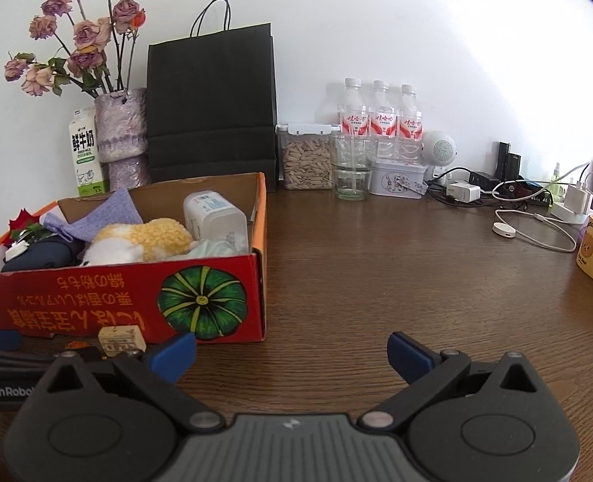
### Compute the depth of the point at (175, 274) in camera coordinates. Give it in millimetres. Leave out the unit.
165

### the milk carton at (86, 156) further than 1000 millimeters from cam
nope

### Less than 200 millimeters from the camera: is that where the brown wooden table at (371, 279) is?
nope

### The point at (134, 128) is how far from the milk carton at (86, 156) in millimetres? Leave out the unit.
153

### How long would a straight line from the black paper bag at (213, 104) to the point at (101, 131) be in millimetres? Leave out the unit.
250

### Range to the point at (101, 131) in millimetres? Leave out the unit.
485

### Depth reading at the black paper bag at (213, 104) in millimetres? Leave out the unit.
493

